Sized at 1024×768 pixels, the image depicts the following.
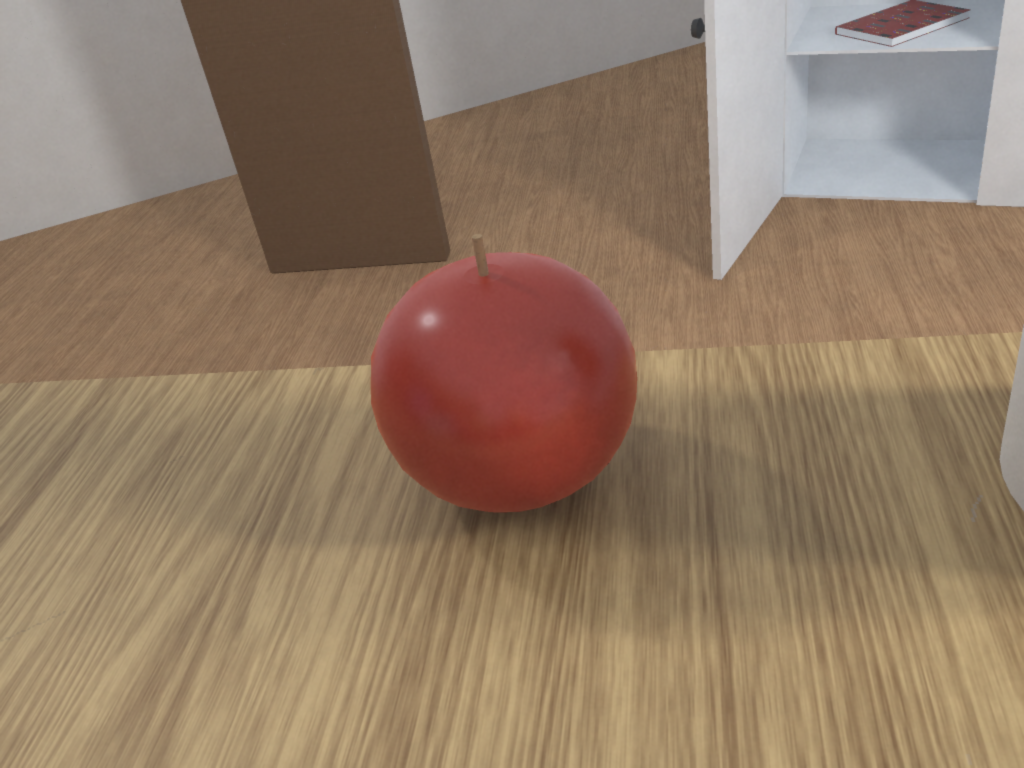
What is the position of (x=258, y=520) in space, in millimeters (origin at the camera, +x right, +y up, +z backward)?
(-71, -38, -268)

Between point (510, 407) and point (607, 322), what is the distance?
3.4 cm

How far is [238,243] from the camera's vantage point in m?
1.927

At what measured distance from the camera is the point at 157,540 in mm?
267

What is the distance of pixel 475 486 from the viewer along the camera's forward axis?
227 mm

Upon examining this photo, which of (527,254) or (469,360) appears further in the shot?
(527,254)

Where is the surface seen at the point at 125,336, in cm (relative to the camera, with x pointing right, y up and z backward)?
(-67.6, 8.3, -167.3)

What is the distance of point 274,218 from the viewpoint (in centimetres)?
171.7

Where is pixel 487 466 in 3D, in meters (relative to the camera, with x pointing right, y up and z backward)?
(-0.006, -0.019, -0.222)

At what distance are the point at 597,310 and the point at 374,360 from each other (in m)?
0.057

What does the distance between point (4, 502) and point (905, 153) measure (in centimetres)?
181.6

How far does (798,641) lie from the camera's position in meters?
0.208

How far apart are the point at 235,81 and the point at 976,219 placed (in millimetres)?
1239

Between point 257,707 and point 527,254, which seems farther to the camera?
point 527,254

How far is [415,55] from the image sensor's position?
2280 millimetres

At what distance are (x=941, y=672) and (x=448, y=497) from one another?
116mm

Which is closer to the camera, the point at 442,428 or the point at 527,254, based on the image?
the point at 442,428

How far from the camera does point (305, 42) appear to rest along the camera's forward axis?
1.522 meters

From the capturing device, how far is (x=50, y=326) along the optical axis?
1.748m

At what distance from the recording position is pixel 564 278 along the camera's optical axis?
23.3 cm

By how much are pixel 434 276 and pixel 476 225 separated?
161.8 cm
